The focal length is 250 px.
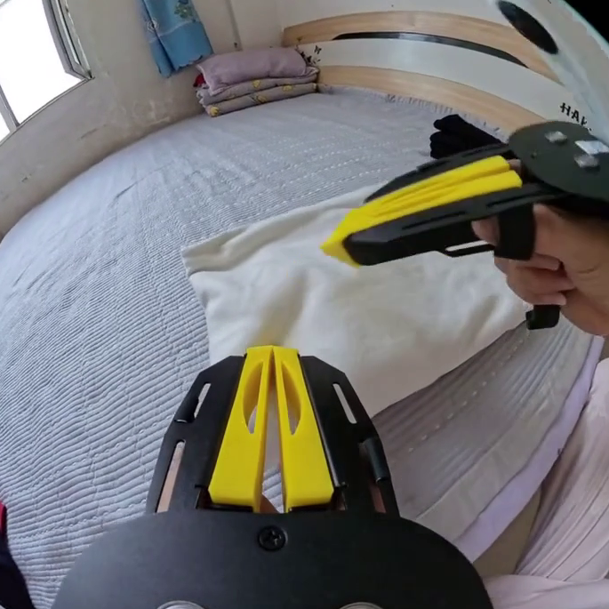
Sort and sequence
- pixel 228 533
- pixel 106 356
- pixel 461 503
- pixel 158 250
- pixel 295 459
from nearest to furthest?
1. pixel 228 533
2. pixel 295 459
3. pixel 461 503
4. pixel 106 356
5. pixel 158 250

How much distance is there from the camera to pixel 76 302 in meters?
0.333

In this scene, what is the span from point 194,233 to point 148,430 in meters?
0.332

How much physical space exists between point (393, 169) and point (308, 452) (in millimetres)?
590

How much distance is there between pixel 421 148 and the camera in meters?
0.589

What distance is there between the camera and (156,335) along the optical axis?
0.896 ft

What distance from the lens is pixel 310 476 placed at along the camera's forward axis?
6.0cm

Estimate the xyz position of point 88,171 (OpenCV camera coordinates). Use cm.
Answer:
(-132.0, -92.3, 109.8)

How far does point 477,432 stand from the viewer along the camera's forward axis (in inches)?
7.28

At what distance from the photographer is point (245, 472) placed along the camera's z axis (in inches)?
2.30

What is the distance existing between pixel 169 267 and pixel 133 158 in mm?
1025

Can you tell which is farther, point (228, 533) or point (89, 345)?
point (89, 345)

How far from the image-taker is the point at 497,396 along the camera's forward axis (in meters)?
0.203

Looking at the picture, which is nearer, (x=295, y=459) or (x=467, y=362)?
(x=295, y=459)

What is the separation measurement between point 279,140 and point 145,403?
762 mm

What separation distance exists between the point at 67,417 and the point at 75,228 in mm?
652

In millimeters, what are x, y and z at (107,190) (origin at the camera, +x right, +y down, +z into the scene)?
(-698, -451, 691)

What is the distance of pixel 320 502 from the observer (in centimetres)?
5.3

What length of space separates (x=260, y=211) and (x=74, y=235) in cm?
58.2

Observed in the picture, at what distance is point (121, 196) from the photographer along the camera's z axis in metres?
0.606

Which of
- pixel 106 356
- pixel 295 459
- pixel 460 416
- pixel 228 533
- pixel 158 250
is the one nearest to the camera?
pixel 228 533

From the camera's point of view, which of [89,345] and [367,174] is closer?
[89,345]

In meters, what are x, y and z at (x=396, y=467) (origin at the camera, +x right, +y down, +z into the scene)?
(0.082, 0.133, 0.175)
